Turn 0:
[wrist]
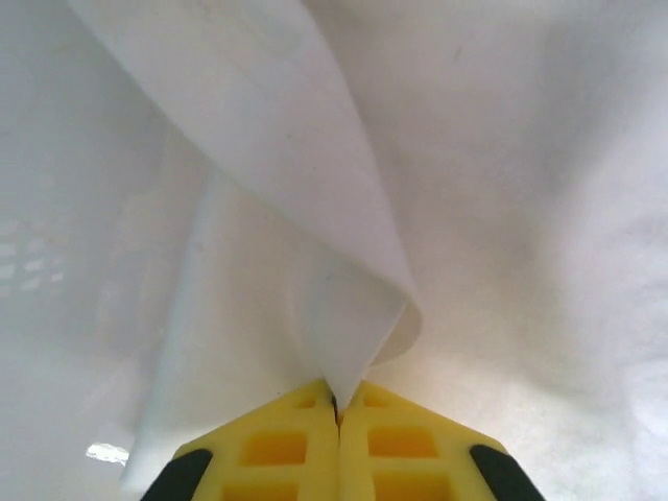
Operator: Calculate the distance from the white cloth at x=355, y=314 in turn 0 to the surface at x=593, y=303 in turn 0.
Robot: 5.4 centimeters
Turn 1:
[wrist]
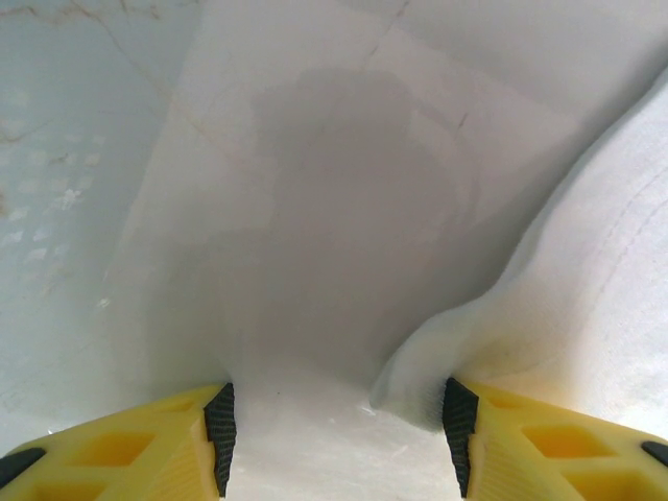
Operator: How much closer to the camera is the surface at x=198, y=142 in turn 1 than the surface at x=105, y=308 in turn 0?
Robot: 2.6 centimeters
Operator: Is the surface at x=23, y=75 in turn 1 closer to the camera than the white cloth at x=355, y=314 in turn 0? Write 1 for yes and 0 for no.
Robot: 1
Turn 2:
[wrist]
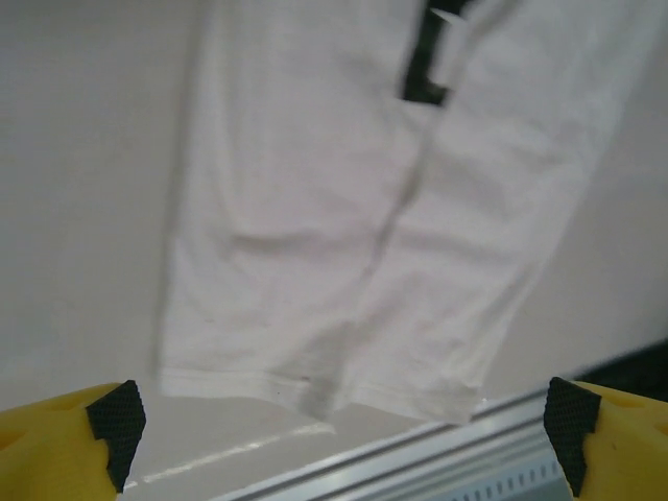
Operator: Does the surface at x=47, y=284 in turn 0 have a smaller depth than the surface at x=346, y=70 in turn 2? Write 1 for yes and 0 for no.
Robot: 1
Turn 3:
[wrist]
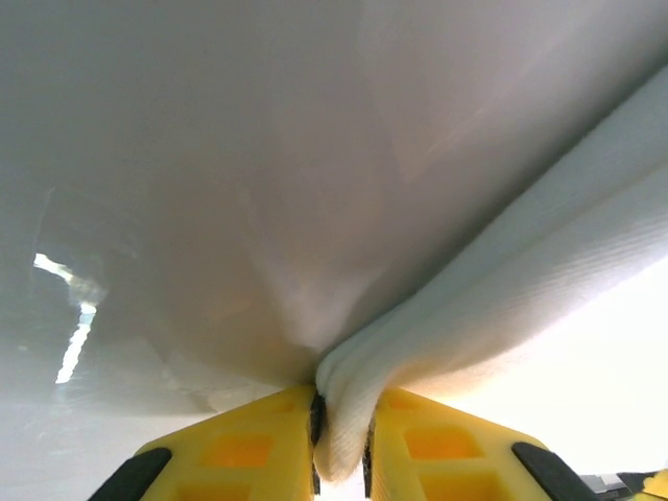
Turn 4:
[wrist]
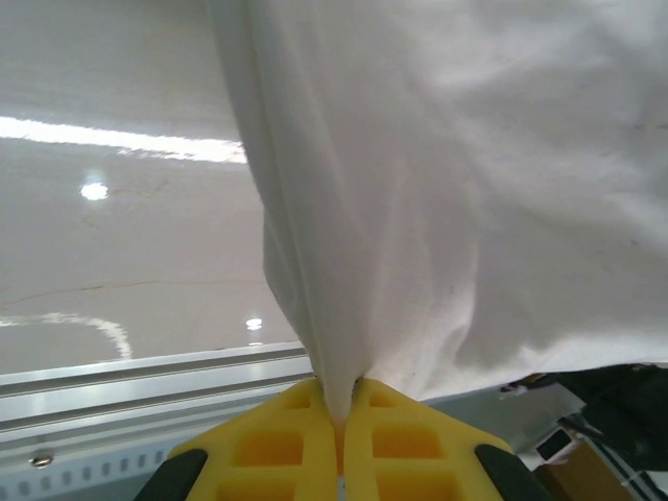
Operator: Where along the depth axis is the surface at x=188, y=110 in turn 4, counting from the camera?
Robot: 15.3 centimeters
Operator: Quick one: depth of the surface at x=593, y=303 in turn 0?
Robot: 9.1 centimeters
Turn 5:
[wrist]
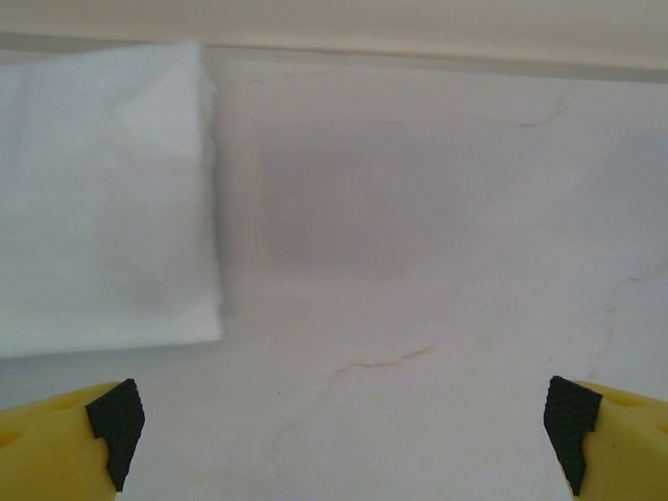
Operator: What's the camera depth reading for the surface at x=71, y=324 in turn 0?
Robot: 10.4 centimeters
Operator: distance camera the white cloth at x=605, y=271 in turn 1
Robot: 8.4 centimeters
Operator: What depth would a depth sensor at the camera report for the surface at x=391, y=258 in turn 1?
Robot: 8.3 centimeters
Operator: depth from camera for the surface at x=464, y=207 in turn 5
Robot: 35.2 centimeters
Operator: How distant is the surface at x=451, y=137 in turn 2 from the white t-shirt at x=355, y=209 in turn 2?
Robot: 6.9 centimeters
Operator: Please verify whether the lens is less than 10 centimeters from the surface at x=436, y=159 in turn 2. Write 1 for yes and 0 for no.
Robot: 0
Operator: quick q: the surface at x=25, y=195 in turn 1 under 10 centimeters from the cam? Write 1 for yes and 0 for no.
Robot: 1
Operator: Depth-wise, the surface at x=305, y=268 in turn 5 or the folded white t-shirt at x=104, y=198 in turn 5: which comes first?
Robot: the folded white t-shirt at x=104, y=198 in turn 5
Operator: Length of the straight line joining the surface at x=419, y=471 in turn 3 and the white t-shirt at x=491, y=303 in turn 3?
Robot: 2.9 centimeters
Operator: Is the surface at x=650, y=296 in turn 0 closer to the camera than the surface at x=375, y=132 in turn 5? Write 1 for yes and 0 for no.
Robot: 1
